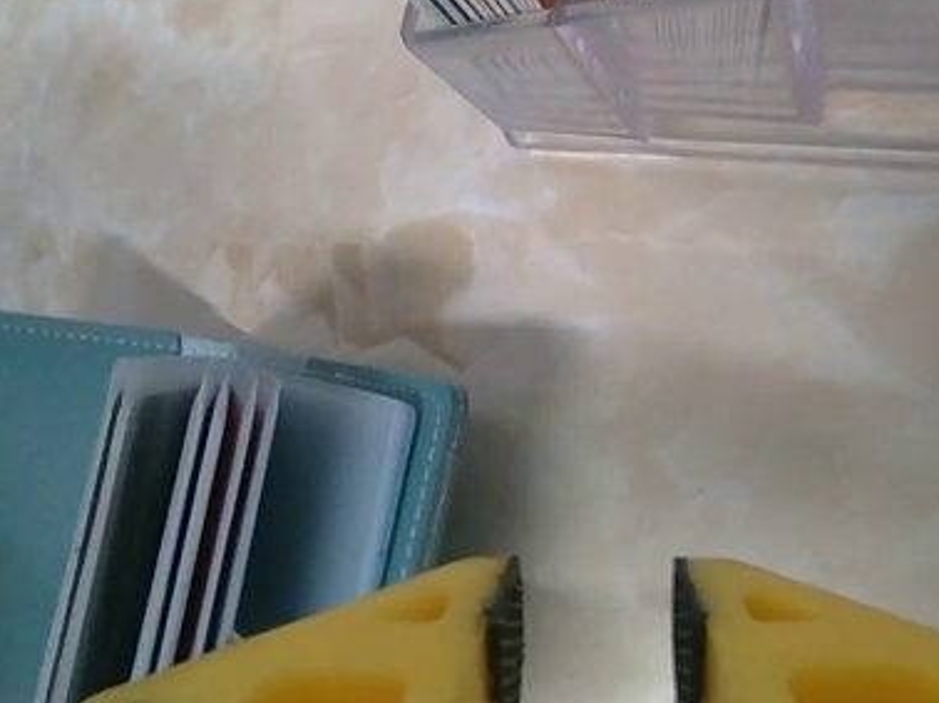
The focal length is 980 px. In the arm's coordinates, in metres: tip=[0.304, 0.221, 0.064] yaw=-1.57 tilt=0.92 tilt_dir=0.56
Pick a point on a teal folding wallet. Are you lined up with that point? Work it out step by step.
Teal folding wallet: at (11, 381)
Going straight down, the gripper lands at: (818, 580)
Error right in the picture ~ -0.171 m
Error up in the picture ~ 0.038 m
Picture right, in the arm's axes = (cos(yaw), sin(yaw)) = (cos(-1.57), sin(-1.57)) = (0.001, -1.000)
Picture up, in the arm's axes = (-sin(yaw), cos(yaw)) = (1.000, 0.001)
Move = error right * picture right + error up * picture up = -0.171 * (0.001, -1.000) + 0.038 * (1.000, 0.001) = (0.038, 0.171) m
Target = tip + move = (0.304, 0.221) + (0.038, 0.171) = (0.342, 0.392) m
Length of the move = sqrt(0.038**2 + 0.171**2) = 0.175 m
Lined up (within 0.02 m)? 0.175 >= 0.02, so no
